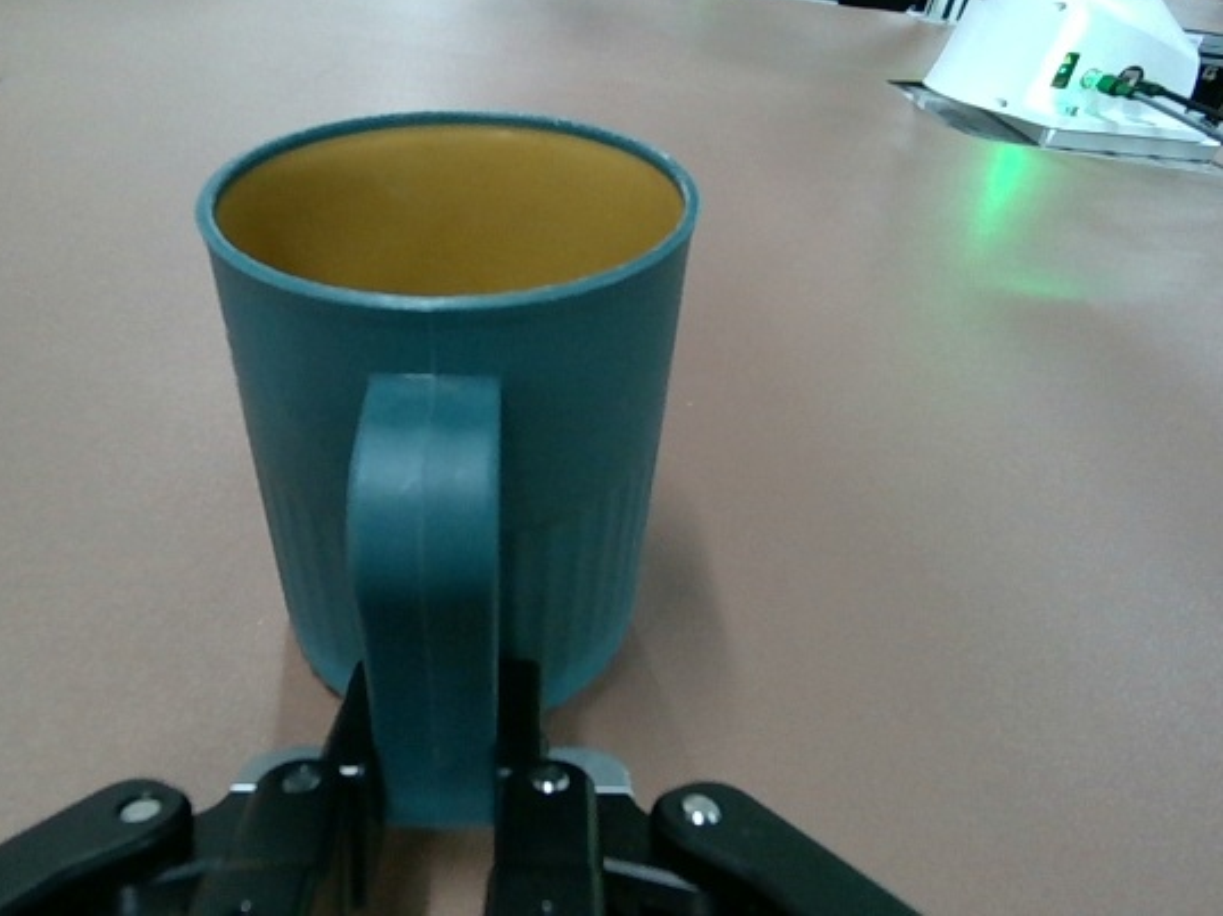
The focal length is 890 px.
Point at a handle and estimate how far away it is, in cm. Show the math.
Position in the image: (427, 450)
Edge pixels: (355, 599), (497, 601)
Span in the image = sqrt((497 - 355)**2 + (601 - 599)**2) = 142 px
True span ~ 1.8 cm
Depth = focal length * true span / span in the image = 890 * 1.8 / 142 = 11.3 cm
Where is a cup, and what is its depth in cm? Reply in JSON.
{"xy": [490, 454], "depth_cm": 11.2}
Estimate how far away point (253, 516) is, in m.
0.215
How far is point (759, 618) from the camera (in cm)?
20.7
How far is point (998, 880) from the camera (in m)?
0.157
